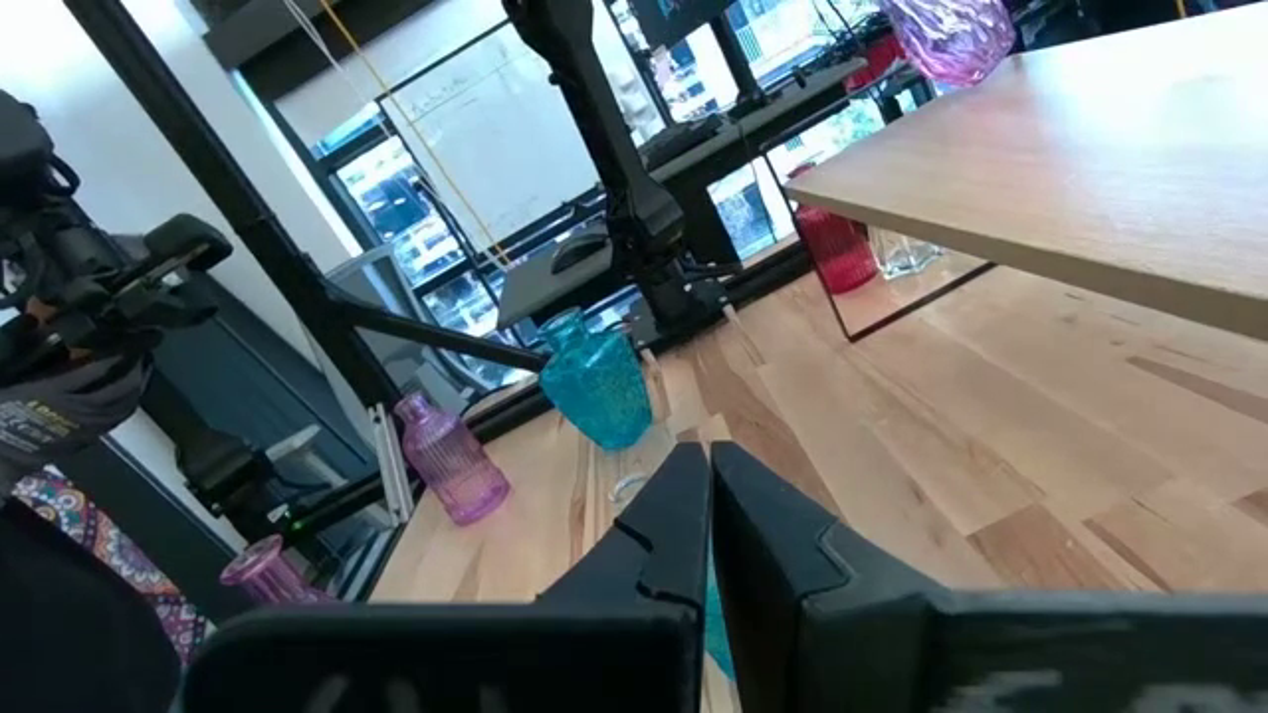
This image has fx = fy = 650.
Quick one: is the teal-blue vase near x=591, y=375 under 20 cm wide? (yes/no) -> yes
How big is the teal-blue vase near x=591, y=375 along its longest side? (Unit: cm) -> roughly 13 cm
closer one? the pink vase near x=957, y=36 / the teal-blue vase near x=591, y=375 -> the pink vase
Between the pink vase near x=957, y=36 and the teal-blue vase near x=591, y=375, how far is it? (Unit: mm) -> roughly 365 mm
